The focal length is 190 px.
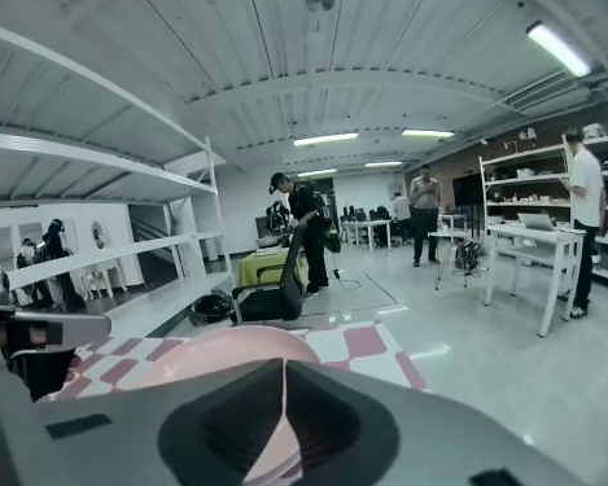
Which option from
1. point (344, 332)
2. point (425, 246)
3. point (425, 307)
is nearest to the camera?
point (344, 332)

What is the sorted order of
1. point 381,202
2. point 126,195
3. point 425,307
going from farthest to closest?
point 381,202
point 425,307
point 126,195

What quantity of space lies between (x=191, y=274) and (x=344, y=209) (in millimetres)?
4482

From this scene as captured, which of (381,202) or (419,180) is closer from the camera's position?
(419,180)

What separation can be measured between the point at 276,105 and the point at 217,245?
3.932 metres

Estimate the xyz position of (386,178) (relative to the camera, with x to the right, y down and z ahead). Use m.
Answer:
(2.457, -1.947, 5.582)

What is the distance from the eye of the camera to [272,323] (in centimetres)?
178.1

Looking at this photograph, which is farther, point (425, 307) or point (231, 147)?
point (231, 147)

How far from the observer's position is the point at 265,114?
9.814 feet

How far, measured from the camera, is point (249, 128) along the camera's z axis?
10.929ft

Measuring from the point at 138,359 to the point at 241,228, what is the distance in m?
5.148

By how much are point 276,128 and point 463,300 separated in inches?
157.69

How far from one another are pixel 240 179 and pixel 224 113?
8.057 feet

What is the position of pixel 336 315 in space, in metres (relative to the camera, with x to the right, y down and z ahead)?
(0.339, 0.736, 1.904)

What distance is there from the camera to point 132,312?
877 millimetres

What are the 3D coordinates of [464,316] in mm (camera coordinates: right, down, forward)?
(1519, 641, 1485)

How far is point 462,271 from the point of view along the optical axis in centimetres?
258.1

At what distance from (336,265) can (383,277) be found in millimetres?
1186

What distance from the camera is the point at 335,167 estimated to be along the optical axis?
212.03 inches

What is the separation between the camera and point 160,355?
306 mm

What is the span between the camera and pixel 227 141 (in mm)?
3634

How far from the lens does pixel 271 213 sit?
470.7cm
